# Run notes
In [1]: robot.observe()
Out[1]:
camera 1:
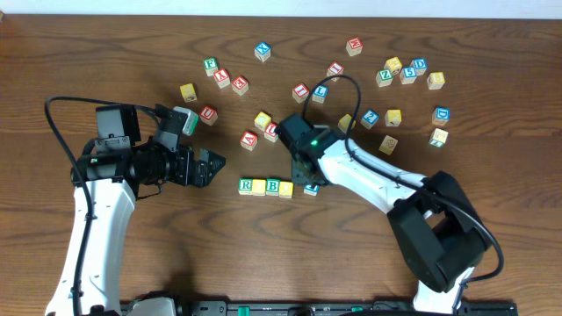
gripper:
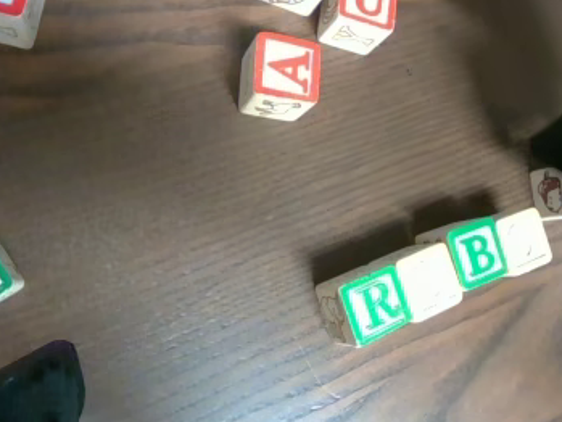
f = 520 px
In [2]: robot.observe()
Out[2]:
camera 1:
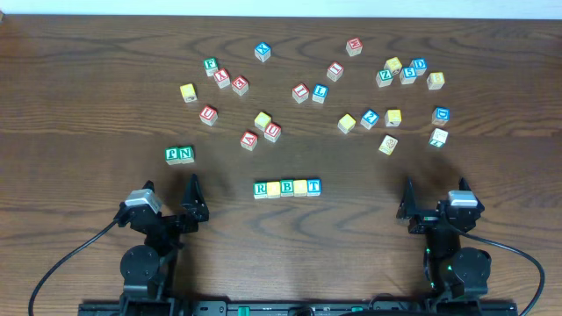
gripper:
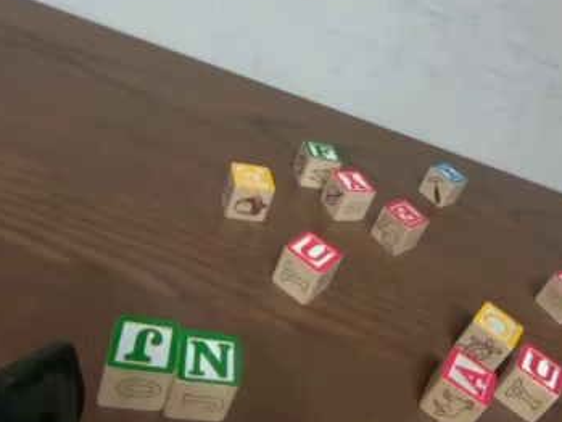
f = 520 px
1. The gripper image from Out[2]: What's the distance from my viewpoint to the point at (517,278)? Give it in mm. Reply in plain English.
From the lens, the point at (517,278) is about 447 mm away.
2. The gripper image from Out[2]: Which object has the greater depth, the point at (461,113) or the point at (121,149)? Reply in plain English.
Given the point at (461,113) and the point at (121,149), the farther one from the lens is the point at (461,113).
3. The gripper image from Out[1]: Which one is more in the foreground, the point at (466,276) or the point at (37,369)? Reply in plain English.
Between the point at (466,276) and the point at (37,369), the one closer to the camera is the point at (37,369).
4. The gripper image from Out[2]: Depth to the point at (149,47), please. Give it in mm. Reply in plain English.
Along the camera's viewing axis, the point at (149,47) is 590 mm out.
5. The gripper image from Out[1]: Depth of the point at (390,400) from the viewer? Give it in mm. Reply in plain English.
From where the picture was taken, the point at (390,400) is about 260 mm away.
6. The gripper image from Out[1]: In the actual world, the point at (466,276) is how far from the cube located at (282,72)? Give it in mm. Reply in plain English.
A string stretched from the point at (466,276) to the cube located at (282,72) would measure 129 mm.
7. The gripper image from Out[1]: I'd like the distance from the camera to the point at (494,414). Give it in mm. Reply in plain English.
The point at (494,414) appears at a camera distance of 277 mm.
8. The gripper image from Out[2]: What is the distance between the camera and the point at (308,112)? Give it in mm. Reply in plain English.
The depth of the point at (308,112) is 586 mm.
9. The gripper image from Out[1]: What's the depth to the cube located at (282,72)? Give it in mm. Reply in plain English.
Looking through the camera, the cube located at (282,72) is about 231 mm away.
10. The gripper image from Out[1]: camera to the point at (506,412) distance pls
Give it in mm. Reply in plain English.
The point at (506,412) lies at roughly 279 mm from the camera.
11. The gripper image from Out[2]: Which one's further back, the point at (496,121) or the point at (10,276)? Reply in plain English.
Of the point at (496,121) and the point at (10,276), the more remote from the camera is the point at (496,121).
